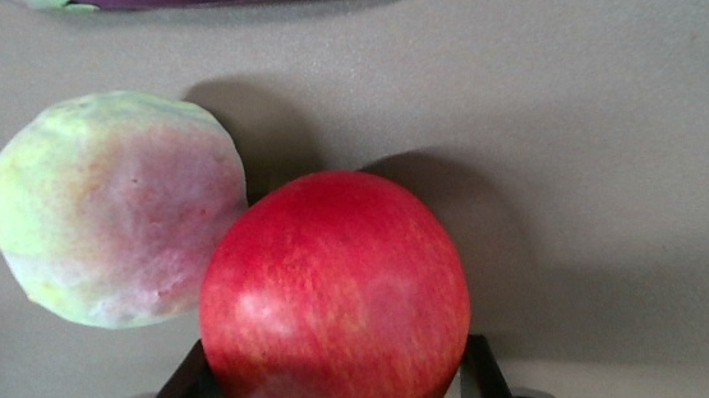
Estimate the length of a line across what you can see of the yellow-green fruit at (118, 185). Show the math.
Actual size ≈ 6.5 cm
Edge pixels: (54, 311), (164, 98)
Size in pixels = √((164 - 54)² + (311 - 98)²) = 240 px
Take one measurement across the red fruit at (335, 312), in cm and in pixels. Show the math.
Actual size ≈ 6.6 cm
Edge pixels: (201, 324), (467, 301)
Size in pixels = √((467 - 201)² + (324 - 301)²) = 267 px
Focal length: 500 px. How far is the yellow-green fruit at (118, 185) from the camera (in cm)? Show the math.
Depth = focal length · actual size / size in pixels = 500 · 6.5 / 240 = 13.5 cm
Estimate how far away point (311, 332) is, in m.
0.107
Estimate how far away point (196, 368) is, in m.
0.135
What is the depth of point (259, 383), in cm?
11.2
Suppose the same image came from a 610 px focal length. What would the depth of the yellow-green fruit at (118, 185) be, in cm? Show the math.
Depth = focal length · actual size / size in pixels = 610 · 6.5 / 240 = 16.5 cm
